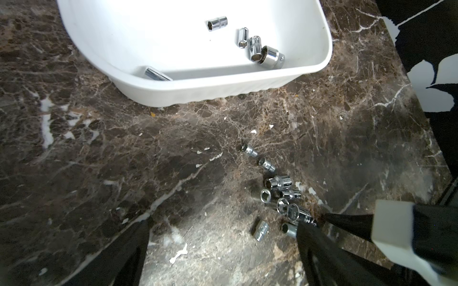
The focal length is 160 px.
Question: Is the gripper going to be short of the small socket at pixel (263,162) even after moving 20 cm in the direction it points?
Answer: no

Question: Is the target, the short socket at pixel (255,45), left or right of where the fingers are?
Answer: right

Question: How big is the gap between the gripper tips and the chrome socket at pixel (217,23) in cm?
Answer: 21.1 cm

Question: how much do we shift the wrist sideways to center the fingers on the small socket at pixel (263,162)
(in cm)
Answer: 4.5 cm right

Question: Tell me whether the short socket at pixel (255,45) is above or below the gripper axis in the wrist view, and how far. (in cm)
Answer: 9.6 cm up

Question: What forward distance along the approach axis separates the fingertips from the short socket at pixel (255,45) in cm?
Answer: 16.9 cm

